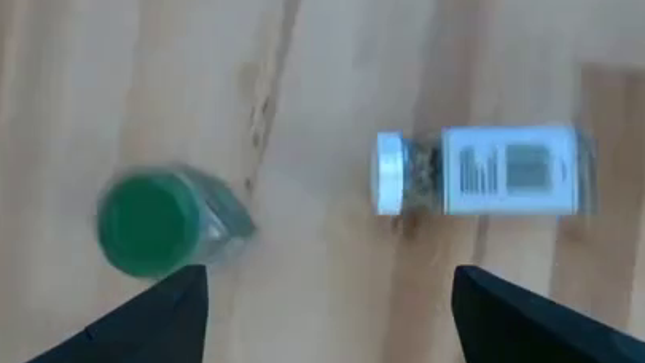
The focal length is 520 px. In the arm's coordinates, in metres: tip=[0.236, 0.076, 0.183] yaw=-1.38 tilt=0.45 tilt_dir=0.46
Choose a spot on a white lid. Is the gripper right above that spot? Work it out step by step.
White lid: at (390, 153)
Going straight down, the gripper lands at: (346, 253)
Error right in the image ≈ 0.024 m
Error up in the image ≈ 0.052 m
Image right, in the arm's axes = (cos(yaw), sin(yaw)) = (cos(-1.38), sin(-1.38)) = (0.190, -0.982)
Image up, in the arm's axes = (-sin(yaw), cos(yaw)) = (0.982, 0.190)
Move = error right × image right + error up × image up = 0.024 × (0.190, -0.982) + 0.052 × (0.982, 0.190) = (0.056, -0.014) m
New position = tip + move = (0.236, 0.076) + (0.056, -0.014) = (0.292, 0.062) m
Length of the move = √(0.056² + (-0.014)²) = 0.058 m
Lined up (within 0.02 m)? 0.058 ≥ 0.02, so no
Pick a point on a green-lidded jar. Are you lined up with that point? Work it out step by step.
Green-lidded jar: at (174, 218)
Going straight down, the gripper lands at: (346, 253)
Error right in the image ≈ -0.066 m
Error up in the image ≈ 0.018 m
Image right, in the arm's axes = (cos(yaw), sin(yaw)) = (cos(-1.38), sin(-1.38)) = (0.190, -0.982)
Image up, in the arm's axes = (-sin(yaw), cos(yaw)) = (0.982, 0.190)
Move = error right × image right + error up × image up = -0.066 × (0.190, -0.982) + 0.018 × (0.982, 0.190) = (0.005, 0.068) m
New position = tip + move = (0.236, 0.076) + (0.005, 0.068) = (0.241, 0.144) m
Length of the move = √(0.005² + 0.068²) = 0.068 m
Lined up (within 0.02 m)? 0.068 ≥ 0.02, so no
